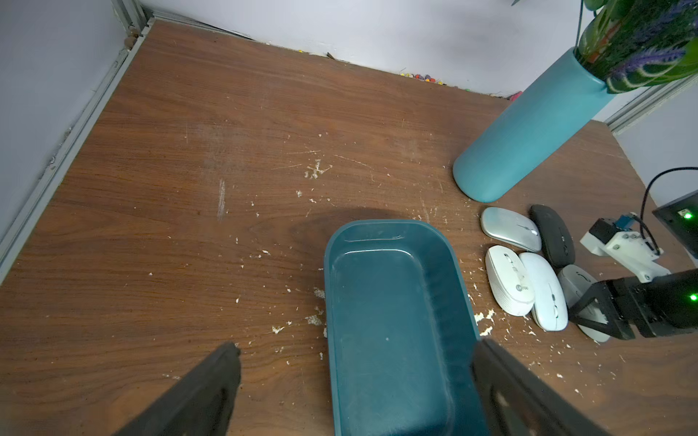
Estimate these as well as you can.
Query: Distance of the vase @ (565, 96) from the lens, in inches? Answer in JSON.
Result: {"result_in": 10.9}
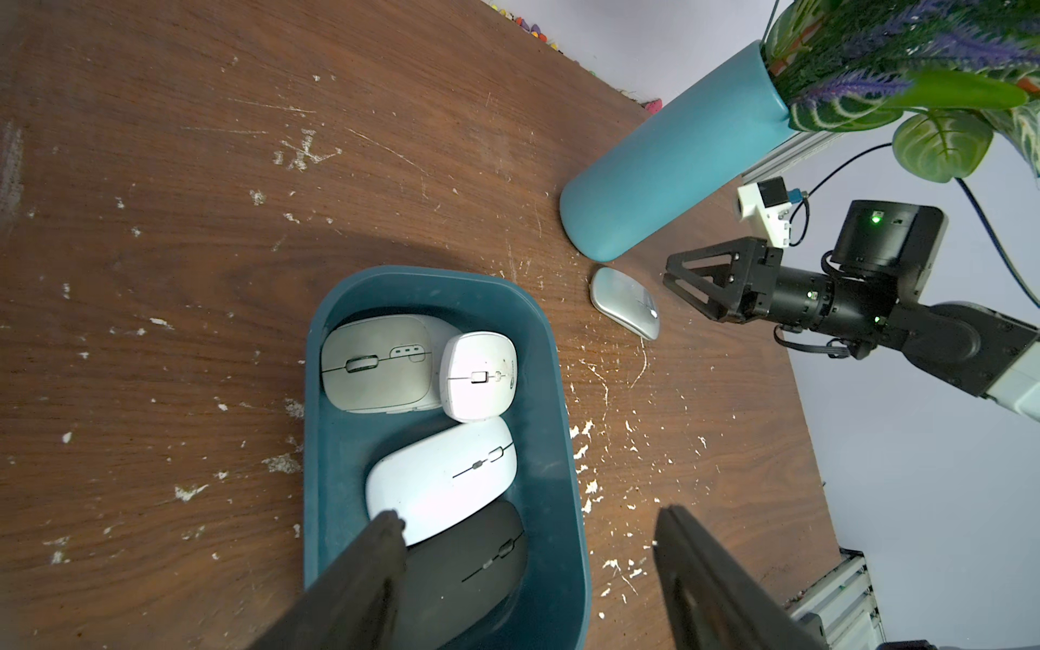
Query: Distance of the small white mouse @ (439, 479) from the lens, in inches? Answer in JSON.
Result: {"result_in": 9.3}
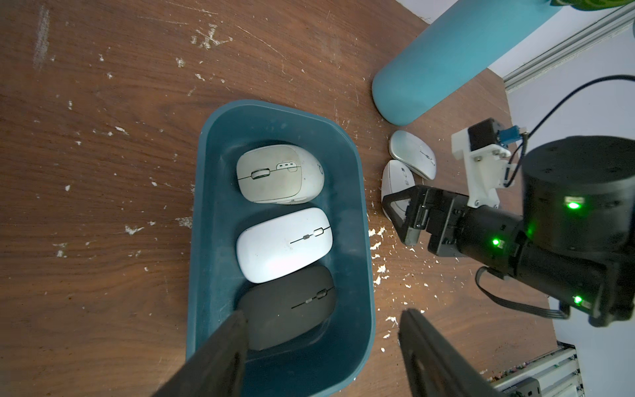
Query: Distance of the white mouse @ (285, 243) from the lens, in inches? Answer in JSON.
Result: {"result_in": 8.9}
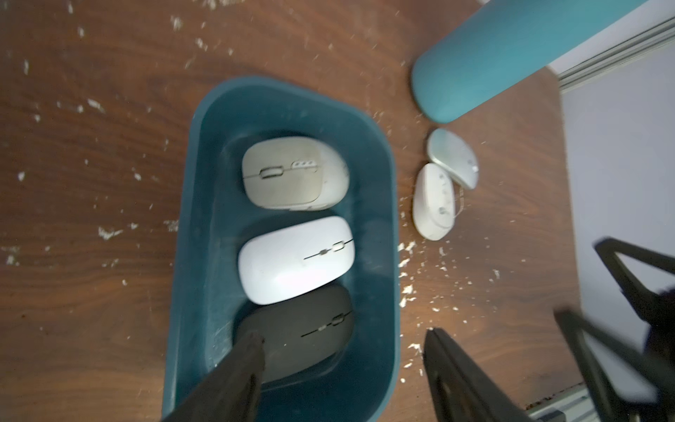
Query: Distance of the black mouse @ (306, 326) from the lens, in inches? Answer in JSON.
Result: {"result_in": 7.9}
